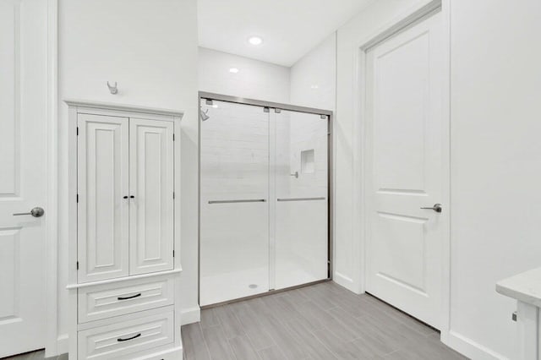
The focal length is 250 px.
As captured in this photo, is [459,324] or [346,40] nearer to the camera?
[459,324]

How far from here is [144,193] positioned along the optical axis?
1.56 meters

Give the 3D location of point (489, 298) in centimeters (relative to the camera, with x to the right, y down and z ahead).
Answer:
(129, 70, 150)

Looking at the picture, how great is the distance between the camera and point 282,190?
2689 mm

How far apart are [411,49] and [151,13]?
2.05m

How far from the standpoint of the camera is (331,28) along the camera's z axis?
9.15ft

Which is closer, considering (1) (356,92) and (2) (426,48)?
(2) (426,48)

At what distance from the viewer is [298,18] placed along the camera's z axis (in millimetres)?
2617

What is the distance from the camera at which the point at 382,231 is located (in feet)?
7.72

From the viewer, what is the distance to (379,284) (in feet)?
7.77

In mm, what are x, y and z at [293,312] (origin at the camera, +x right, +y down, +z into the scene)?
(198, 1126, 2168)

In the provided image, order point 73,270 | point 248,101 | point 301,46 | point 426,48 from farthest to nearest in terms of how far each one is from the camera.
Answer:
1. point 301,46
2. point 248,101
3. point 426,48
4. point 73,270

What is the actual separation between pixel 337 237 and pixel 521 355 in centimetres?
208

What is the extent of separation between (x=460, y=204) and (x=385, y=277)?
1006mm

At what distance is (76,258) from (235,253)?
1.48 metres

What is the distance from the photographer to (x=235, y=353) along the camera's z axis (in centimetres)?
165

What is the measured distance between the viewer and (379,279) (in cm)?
238

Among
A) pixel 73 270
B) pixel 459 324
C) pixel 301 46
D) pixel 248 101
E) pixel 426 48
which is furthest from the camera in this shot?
pixel 301 46

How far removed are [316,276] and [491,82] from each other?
2244mm

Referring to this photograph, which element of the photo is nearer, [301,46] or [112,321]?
[112,321]

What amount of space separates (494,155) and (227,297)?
7.51 ft

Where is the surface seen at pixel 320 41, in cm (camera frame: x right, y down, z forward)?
(60, -166, 306)

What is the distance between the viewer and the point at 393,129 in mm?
2242
